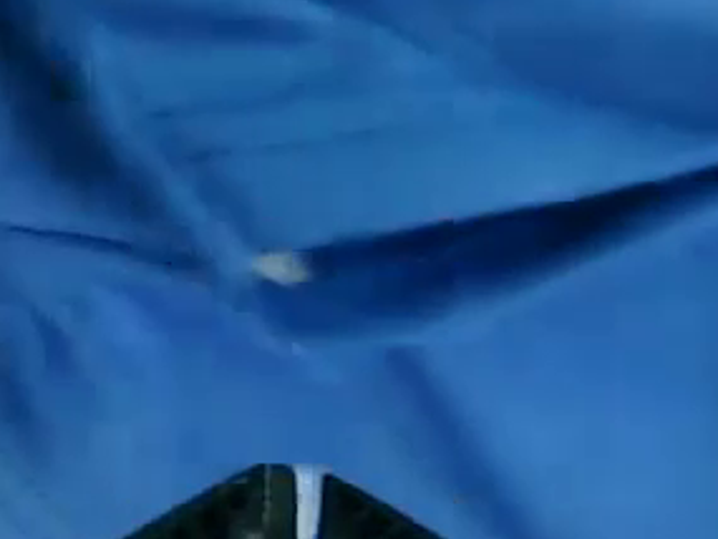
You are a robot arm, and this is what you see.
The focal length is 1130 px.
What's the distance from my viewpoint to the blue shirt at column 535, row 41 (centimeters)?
About 15.3 cm.
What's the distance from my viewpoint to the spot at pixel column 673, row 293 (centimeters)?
About 16.1 cm.
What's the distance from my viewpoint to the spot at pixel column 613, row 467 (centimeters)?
About 16.9 cm.
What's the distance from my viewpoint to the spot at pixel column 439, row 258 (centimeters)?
About 16.0 cm.
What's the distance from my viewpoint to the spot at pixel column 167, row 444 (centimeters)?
About 16.9 cm.
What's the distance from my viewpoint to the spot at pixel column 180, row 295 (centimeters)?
About 16.1 cm.
